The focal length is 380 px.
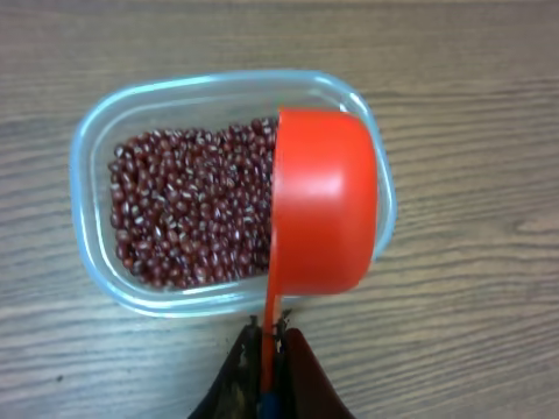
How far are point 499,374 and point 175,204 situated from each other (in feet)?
0.831

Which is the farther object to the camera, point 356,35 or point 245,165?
point 356,35

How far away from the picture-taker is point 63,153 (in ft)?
0.815

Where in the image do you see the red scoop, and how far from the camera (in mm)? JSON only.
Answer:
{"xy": [319, 198], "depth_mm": 95}

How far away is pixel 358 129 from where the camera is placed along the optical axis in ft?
0.342

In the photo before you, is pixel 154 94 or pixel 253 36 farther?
pixel 253 36

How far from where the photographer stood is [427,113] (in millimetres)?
306

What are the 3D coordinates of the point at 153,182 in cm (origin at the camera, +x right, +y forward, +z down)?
(-7.0, 20.9, -1.5)

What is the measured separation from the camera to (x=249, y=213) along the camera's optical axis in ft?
0.723

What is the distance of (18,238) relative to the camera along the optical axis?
232 mm

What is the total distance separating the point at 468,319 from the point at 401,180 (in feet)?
0.368

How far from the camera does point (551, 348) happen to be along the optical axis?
0.280 m

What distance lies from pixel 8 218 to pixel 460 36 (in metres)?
0.377

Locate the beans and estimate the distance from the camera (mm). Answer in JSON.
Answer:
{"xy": [192, 203], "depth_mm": 213}

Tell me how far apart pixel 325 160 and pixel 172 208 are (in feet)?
0.437

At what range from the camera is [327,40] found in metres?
0.304

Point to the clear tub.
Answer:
[87,249]

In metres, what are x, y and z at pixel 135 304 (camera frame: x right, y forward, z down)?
(-0.064, 0.168, 0.042)

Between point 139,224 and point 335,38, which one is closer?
point 139,224

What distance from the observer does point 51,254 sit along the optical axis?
233 mm
